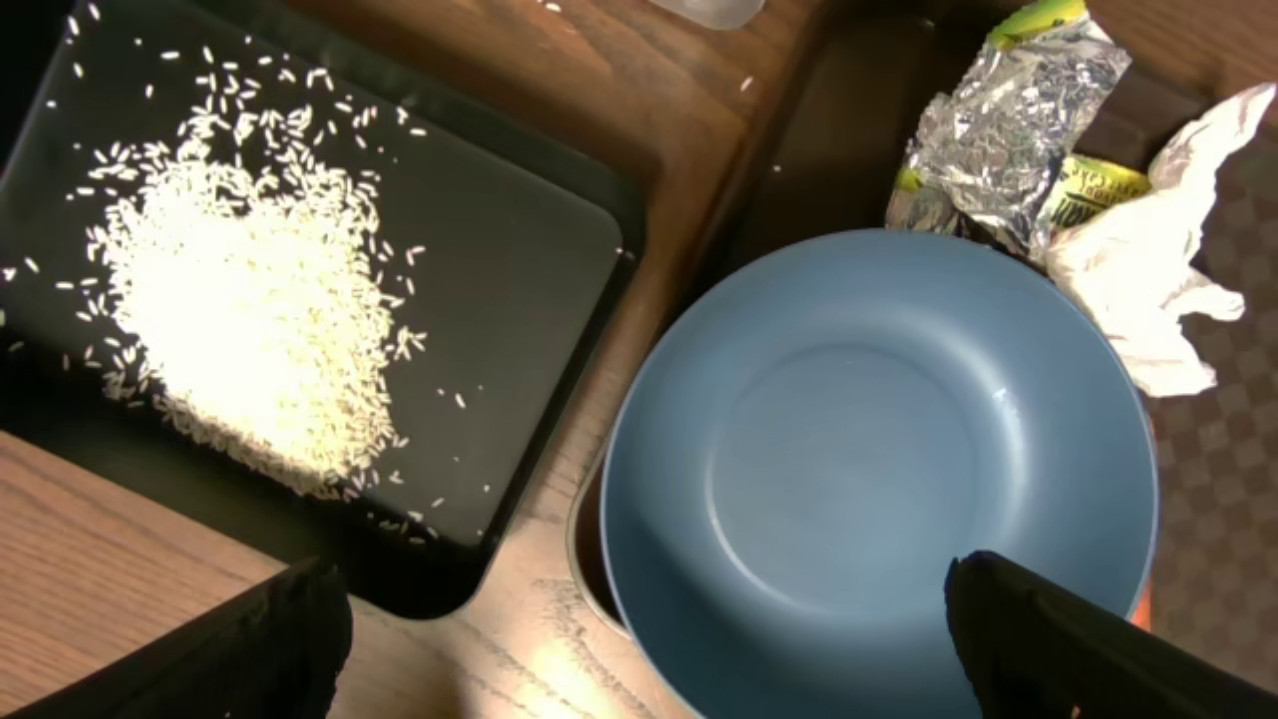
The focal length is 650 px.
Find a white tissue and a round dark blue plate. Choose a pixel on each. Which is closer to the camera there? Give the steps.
White tissue: at (1121, 258), depth ≈ 24.4 cm
Round dark blue plate: at (881, 422), depth ≈ 27.7 cm
Compare the depths: 24.4 < 27.7
Closer to the camera: white tissue
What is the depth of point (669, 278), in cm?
27.6
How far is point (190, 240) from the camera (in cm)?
27.1
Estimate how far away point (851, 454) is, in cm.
27.8
